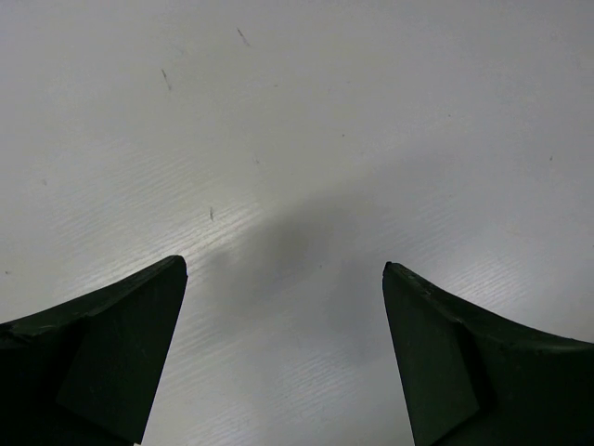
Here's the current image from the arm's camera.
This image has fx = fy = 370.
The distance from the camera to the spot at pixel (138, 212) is 10.0 in.
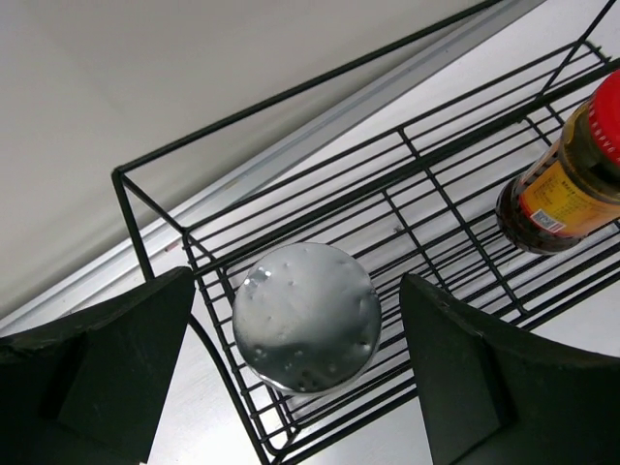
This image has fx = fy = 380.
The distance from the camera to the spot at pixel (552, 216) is 9.6 in.
